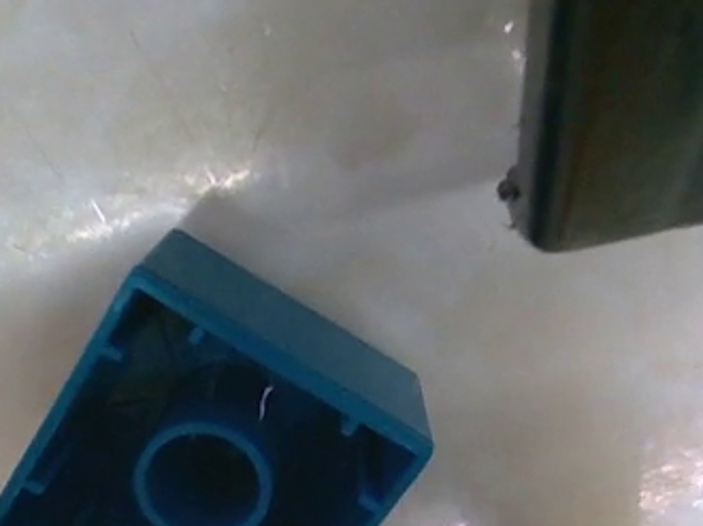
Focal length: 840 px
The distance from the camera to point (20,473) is 7.7 cm.
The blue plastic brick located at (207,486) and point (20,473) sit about 1.9 cm from each other.
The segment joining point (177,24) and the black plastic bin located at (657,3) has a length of 5.9 cm.
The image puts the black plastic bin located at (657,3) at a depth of 4.1 cm.
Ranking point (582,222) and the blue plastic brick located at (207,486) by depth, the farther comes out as the blue plastic brick located at (207,486).
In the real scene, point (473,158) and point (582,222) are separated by 3.6 cm, point to point.
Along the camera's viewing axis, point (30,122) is 9.1 cm out.
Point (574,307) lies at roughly 9.6 cm from the camera.
